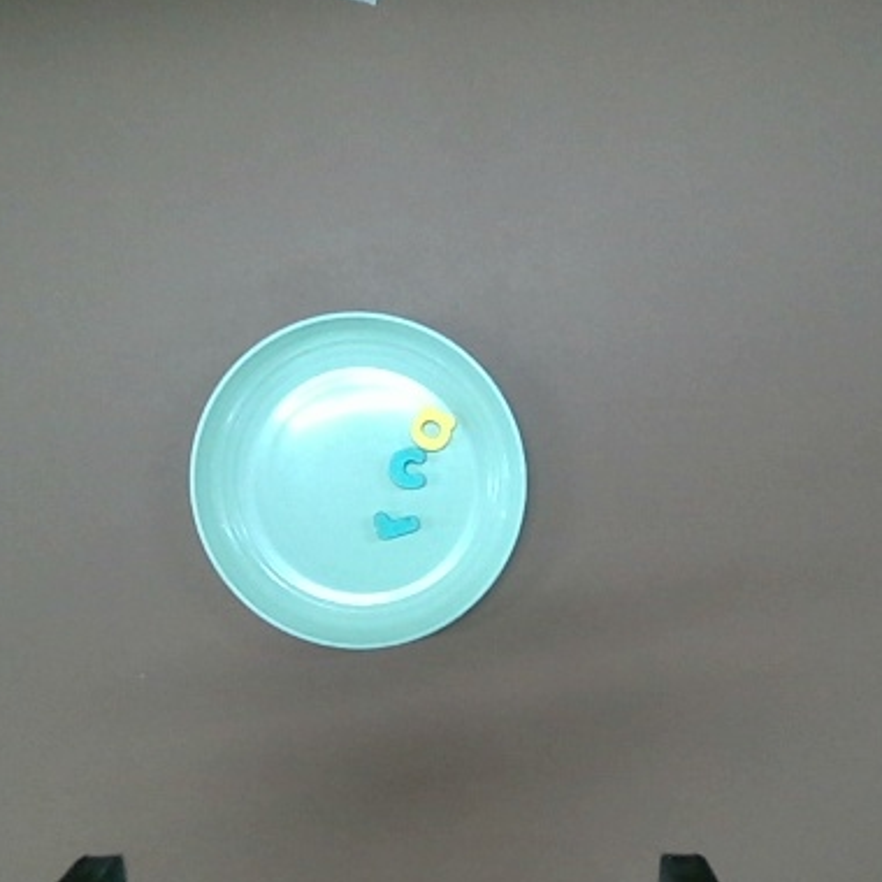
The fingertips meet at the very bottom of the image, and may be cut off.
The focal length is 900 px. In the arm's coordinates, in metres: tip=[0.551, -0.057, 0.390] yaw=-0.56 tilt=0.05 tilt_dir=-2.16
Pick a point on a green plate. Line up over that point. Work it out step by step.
Green plate: pixel (261, 548)
Going straight down, the gripper lands at: (437, 548)
Error right in the image ~ -0.107 m
Error up in the image ~ 0.003 m
Image right, in the arm's axes = (cos(yaw), sin(yaw)) = (cos(-0.56), sin(-0.56)) = (0.847, -0.531)
Image up, in the arm's axes = (-sin(yaw), cos(yaw)) = (0.531, 0.847)
Move = error right * image right + error up * image up = -0.107 * (0.847, -0.531) + 0.003 * (0.531, 0.847) = (-0.089, 0.059) m
Goal = tip + move = (0.551, -0.057) + (-0.089, 0.059) = (0.462, 0.002) m
Length of the move = sqrt((-0.089)**2 + 0.059**2) = 0.107 m
Lined up to begin with (within 0.02 m)? 0.107 >= 0.02, so no
